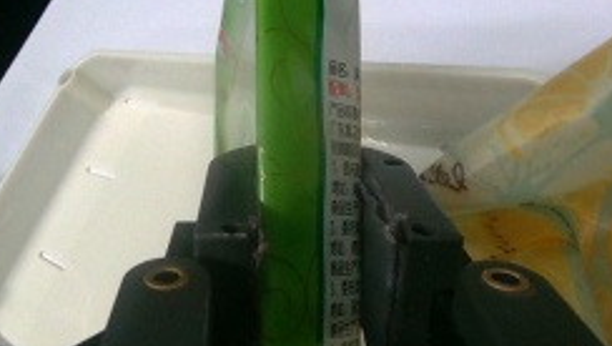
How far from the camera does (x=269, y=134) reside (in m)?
0.086

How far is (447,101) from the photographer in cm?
22.7

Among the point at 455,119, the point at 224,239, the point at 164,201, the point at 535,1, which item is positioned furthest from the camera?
the point at 164,201

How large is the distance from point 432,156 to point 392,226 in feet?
0.548

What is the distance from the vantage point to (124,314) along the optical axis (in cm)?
6.3

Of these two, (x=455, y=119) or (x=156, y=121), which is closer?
(x=455, y=119)

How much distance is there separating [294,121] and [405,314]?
33mm

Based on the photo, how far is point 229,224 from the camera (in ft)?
0.261

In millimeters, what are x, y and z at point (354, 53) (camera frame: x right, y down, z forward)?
(8, -20, 93)

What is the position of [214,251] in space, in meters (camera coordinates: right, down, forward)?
(-0.013, 0.011, 0.077)

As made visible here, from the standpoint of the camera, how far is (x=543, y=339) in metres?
0.064

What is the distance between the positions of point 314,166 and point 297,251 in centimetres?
1.4

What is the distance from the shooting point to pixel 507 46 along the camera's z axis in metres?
0.252

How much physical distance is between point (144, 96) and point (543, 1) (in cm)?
24.3

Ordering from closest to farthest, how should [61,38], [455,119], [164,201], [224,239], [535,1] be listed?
[224,239]
[455,119]
[535,1]
[164,201]
[61,38]

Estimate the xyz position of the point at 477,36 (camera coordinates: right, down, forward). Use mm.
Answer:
(79, -64, 262)

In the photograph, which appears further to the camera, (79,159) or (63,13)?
(63,13)

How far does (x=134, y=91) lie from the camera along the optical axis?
0.368 m

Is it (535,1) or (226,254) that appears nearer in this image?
(226,254)

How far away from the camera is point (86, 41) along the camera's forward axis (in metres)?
0.451

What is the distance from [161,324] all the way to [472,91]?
17.8cm

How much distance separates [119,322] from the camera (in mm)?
62
